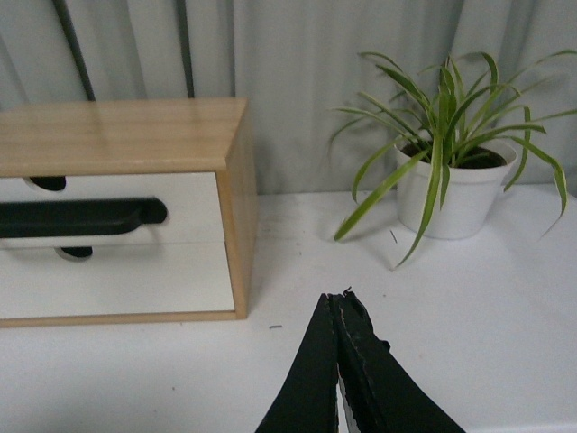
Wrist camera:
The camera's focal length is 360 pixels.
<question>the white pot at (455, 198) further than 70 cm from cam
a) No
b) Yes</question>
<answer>a) No</answer>
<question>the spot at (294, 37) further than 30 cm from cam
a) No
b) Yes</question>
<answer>b) Yes</answer>
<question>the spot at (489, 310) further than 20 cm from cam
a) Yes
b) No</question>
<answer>a) Yes</answer>
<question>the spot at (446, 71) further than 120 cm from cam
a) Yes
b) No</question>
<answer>b) No</answer>
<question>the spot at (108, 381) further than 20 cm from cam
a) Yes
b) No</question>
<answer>a) Yes</answer>
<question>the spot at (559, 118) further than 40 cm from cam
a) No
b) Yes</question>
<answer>b) Yes</answer>
